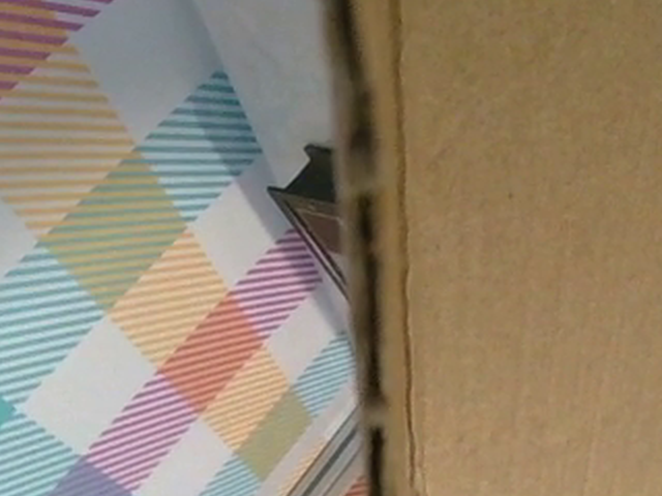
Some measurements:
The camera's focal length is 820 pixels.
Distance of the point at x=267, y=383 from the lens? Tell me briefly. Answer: The point at x=267, y=383 sits 0.784 meters from the camera.
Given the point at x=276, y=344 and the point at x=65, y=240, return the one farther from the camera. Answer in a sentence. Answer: When the point at x=276, y=344 and the point at x=65, y=240 are compared by camera distance, the farther is the point at x=276, y=344.
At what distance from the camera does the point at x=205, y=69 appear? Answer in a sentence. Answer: The range from the camera to the point at x=205, y=69 is 0.563 meters.
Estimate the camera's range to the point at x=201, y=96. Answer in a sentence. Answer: From the viewpoint of this photo, the point at x=201, y=96 is 0.569 meters away.
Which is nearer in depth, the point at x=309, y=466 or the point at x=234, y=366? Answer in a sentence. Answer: Measured from the camera, the closer of the point at x=309, y=466 and the point at x=234, y=366 is the point at x=234, y=366.
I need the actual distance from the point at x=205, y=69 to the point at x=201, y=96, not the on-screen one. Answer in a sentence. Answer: The vector from the point at x=205, y=69 to the point at x=201, y=96 has a length of 0.018 meters.
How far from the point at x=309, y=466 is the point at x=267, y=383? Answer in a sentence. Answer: Taking depth into account, the point at x=267, y=383 and the point at x=309, y=466 are 0.189 meters apart.
